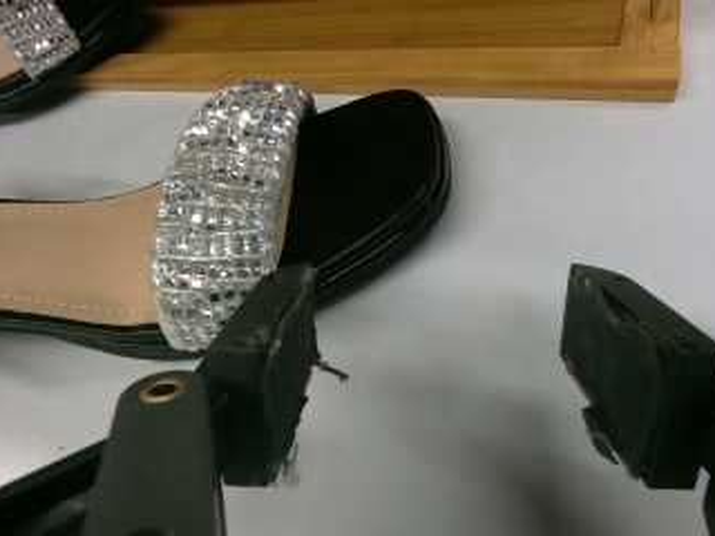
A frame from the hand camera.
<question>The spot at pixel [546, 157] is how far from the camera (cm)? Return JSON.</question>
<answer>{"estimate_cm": 16.5}</answer>
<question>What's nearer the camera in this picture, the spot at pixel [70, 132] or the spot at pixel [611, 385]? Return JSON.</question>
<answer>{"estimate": "spot at pixel [611, 385]"}</answer>
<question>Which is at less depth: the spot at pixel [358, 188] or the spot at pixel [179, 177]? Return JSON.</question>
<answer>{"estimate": "spot at pixel [179, 177]"}</answer>
